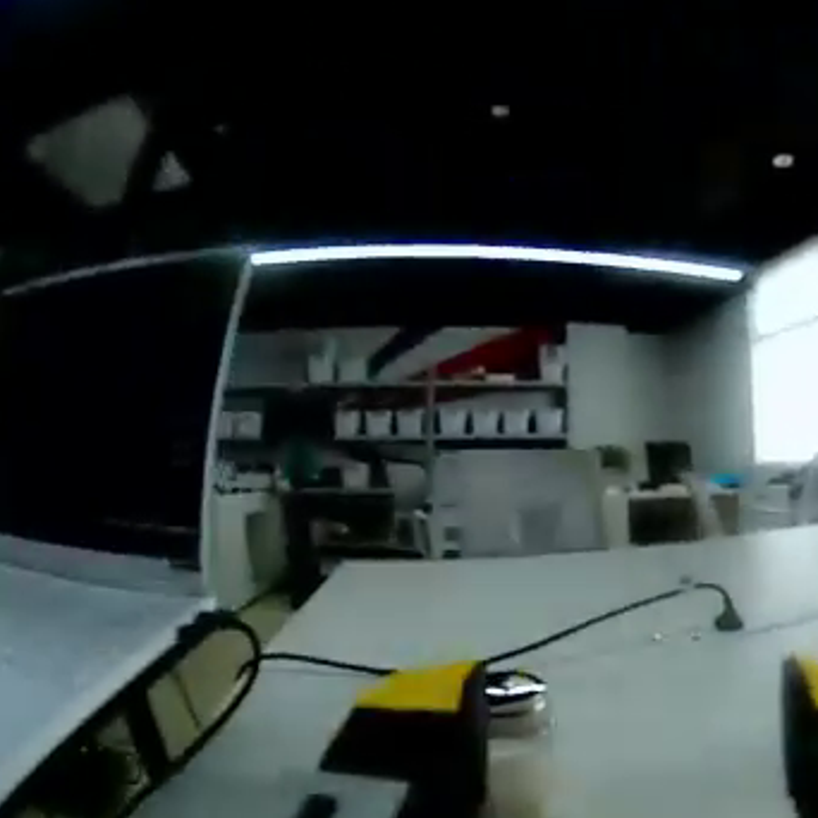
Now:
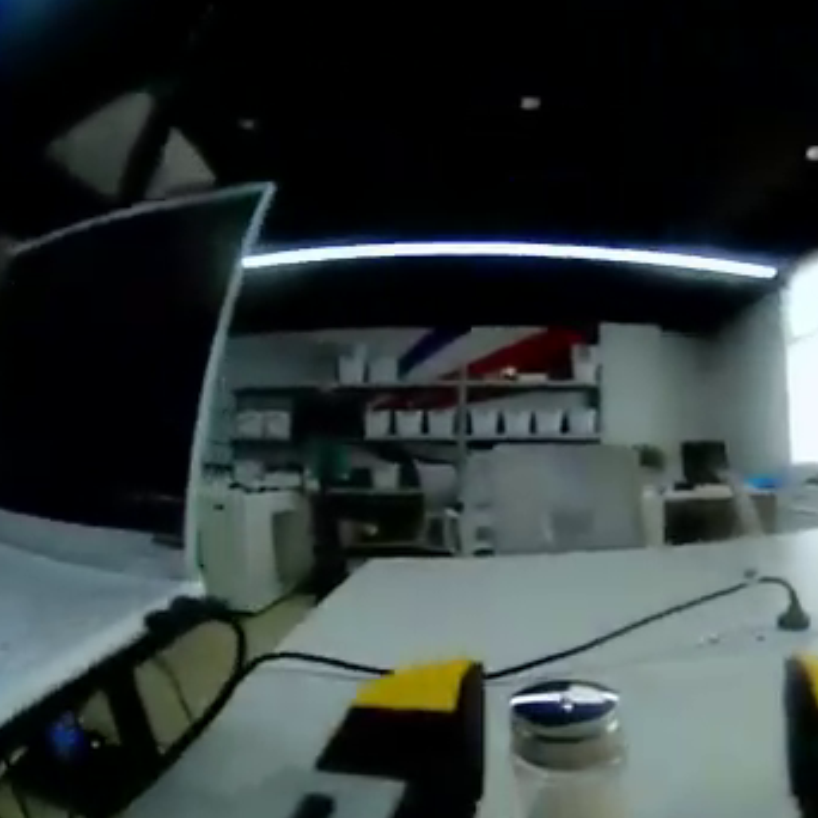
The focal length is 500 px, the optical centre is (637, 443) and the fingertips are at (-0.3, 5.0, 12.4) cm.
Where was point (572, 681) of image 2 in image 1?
[510, 672]
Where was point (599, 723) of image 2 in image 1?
[533, 704]
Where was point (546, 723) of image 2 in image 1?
[495, 703]
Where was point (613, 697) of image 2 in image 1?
[546, 684]
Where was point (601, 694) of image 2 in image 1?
[532, 685]
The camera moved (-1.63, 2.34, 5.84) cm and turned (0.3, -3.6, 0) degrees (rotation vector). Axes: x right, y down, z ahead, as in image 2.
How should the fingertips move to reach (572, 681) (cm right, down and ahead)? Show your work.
In image 1: (510, 672)
Lens distortion: too large to triangulate
Depth ≈ 19.9 cm
Right of the camera ≈ -2.8 cm
Down from the camera ≈ 10.4 cm
Offset = (right, down, depth) − fingertips = (-2.8, 10.4, 19.9) − (-0.3, 5.0, 12.4) = (-2.5, 5.4, 7.5) cm
Between the fingers? no
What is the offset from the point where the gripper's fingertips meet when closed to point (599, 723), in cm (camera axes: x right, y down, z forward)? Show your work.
In image 1: (533, 704)
Lens distortion: too large to triangulate
Depth ≈ 16.6 cm
Right of the camera ≈ -1.4 cm
Down from the camera ≈ 10.5 cm
Offset = (right, down, depth) − fingertips = (-1.4, 10.5, 16.6) − (-0.3, 5.0, 12.4) = (-1.1, 5.5, 4.2) cm
Between the fingers? no
